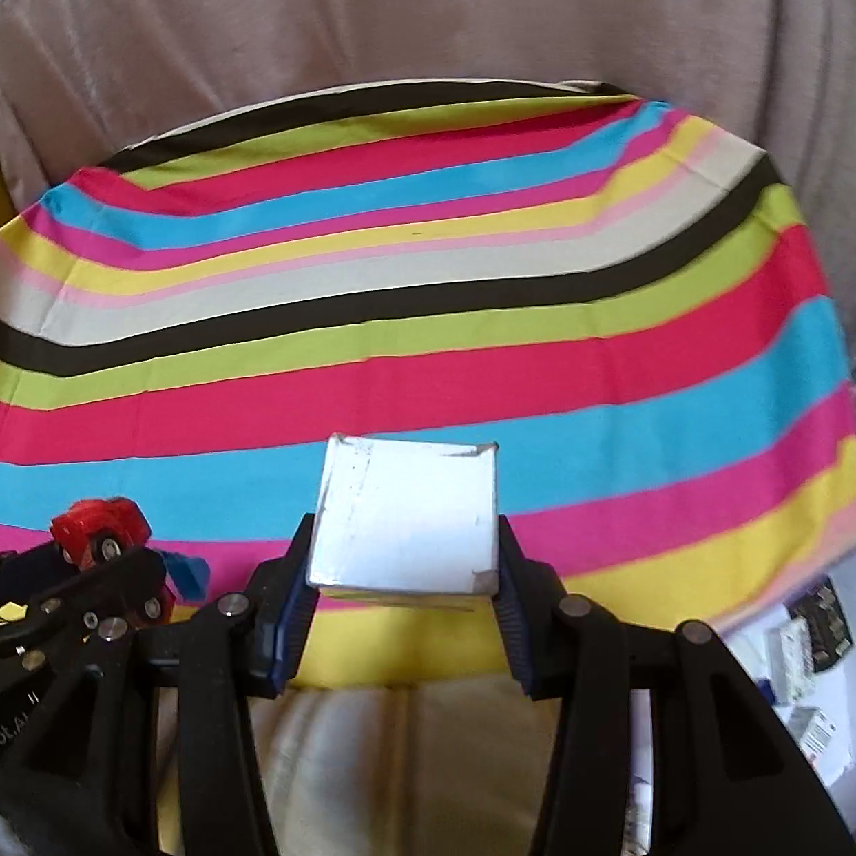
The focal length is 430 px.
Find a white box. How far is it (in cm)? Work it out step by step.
Position in the image: (407, 516)
Edge pixels: (314, 517), (499, 527)
Apparent size = √((499 - 314)² + (527 - 517)²) = 185 px
Real size ≈ 4.4 cm
Depth = focal length · real size / apparent size = 430 · 4.4 / 185 = 10.2 cm
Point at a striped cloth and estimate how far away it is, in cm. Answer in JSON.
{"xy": [400, 343], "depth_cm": 31.4}
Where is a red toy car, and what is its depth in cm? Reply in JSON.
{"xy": [100, 533], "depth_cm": 11.5}
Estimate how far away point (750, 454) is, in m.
0.208
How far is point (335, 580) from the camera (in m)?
0.091
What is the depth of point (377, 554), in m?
0.093
